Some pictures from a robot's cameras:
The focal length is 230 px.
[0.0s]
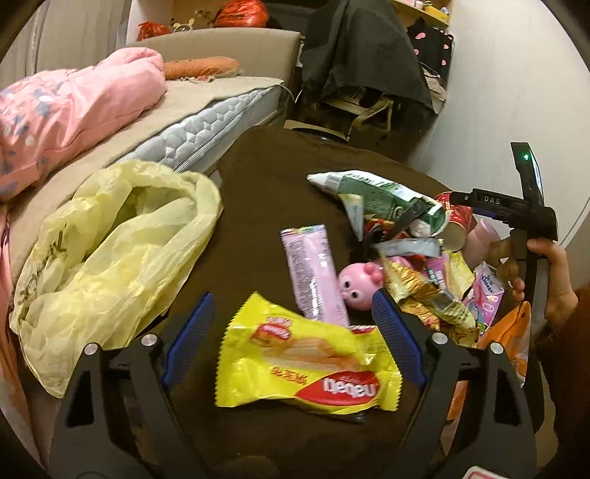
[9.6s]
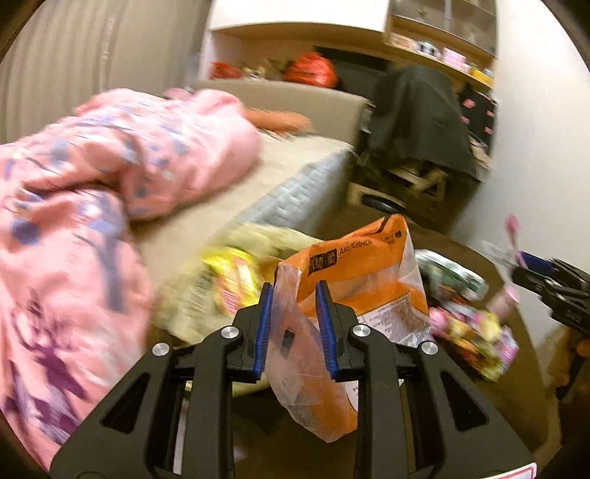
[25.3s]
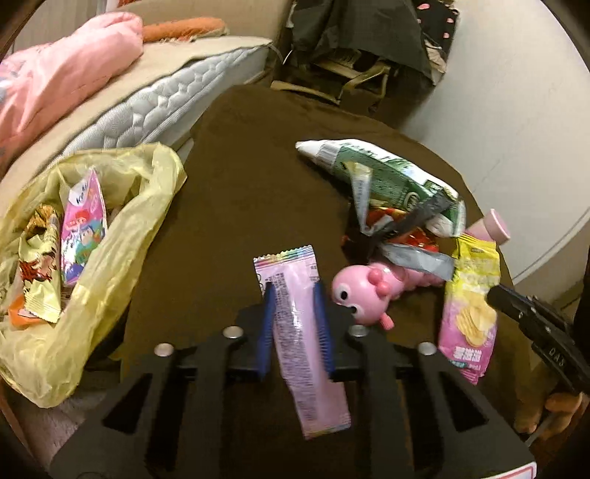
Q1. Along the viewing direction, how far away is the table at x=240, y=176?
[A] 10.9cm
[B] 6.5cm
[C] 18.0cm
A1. [C] 18.0cm

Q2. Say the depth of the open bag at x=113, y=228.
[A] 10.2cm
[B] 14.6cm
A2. [A] 10.2cm

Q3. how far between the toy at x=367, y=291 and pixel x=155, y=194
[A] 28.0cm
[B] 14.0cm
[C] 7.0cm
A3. [B] 14.0cm

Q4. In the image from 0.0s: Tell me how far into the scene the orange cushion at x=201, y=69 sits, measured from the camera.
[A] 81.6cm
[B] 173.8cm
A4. [A] 81.6cm

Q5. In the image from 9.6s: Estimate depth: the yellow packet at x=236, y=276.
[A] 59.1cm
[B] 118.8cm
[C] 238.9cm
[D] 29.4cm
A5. [D] 29.4cm

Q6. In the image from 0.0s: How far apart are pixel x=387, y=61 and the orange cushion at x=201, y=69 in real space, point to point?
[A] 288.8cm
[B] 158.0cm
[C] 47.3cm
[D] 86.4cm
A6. [D] 86.4cm

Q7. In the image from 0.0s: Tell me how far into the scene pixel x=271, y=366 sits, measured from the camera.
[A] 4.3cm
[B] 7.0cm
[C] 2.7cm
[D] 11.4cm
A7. [D] 11.4cm

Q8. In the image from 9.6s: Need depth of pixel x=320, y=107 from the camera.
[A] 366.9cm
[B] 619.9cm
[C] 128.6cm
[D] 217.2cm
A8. [C] 128.6cm

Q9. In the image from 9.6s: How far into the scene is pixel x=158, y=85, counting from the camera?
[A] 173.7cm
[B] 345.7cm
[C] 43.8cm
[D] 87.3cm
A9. [A] 173.7cm

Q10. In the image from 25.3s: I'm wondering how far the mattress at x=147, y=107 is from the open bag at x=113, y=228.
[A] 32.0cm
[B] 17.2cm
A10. [A] 32.0cm

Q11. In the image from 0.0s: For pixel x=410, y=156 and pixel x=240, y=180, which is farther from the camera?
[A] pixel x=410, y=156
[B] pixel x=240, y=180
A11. [A] pixel x=410, y=156

